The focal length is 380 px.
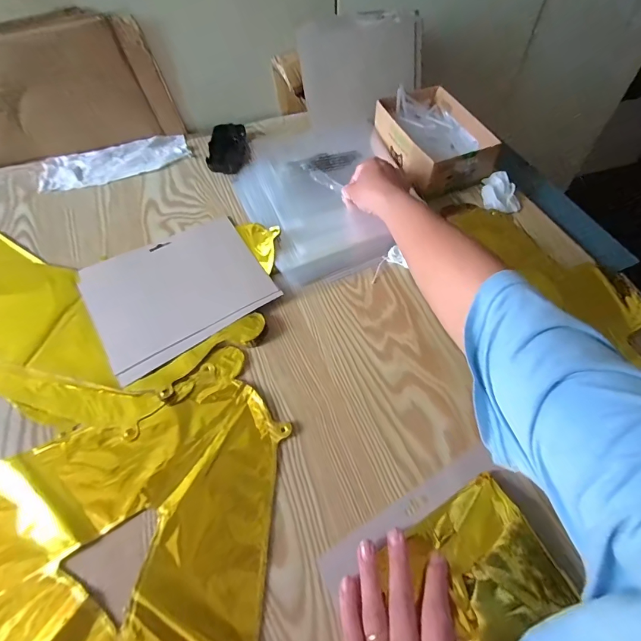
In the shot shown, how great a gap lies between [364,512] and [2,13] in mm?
711

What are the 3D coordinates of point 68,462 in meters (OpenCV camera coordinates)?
(-0.230, 0.128, 0.401)

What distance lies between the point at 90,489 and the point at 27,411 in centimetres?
11.4

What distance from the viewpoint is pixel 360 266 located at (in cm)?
50.9

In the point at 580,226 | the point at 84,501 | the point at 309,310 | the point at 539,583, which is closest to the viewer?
the point at 539,583

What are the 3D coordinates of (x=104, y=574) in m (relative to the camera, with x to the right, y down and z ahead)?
(-0.172, 0.204, 0.360)

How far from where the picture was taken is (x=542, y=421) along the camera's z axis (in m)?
0.235

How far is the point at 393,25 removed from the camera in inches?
22.38

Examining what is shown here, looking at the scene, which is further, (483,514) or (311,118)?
(311,118)

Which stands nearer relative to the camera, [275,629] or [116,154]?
[275,629]

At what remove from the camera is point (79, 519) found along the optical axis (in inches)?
14.85

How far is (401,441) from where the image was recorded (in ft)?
1.301

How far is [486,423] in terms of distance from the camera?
308mm

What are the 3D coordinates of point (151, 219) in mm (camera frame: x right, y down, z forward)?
(-239, -150, 569)

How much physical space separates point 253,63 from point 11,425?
2.026ft

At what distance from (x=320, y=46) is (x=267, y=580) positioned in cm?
70.3

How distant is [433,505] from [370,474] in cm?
6.3

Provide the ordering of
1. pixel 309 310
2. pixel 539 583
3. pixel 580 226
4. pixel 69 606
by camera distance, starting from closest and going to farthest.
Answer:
1. pixel 539 583
2. pixel 69 606
3. pixel 309 310
4. pixel 580 226

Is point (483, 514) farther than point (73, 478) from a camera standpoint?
No

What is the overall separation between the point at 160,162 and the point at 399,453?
1.856 ft

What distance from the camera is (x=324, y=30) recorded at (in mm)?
572

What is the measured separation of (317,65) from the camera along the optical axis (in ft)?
1.967

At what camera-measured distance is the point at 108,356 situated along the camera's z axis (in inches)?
17.96
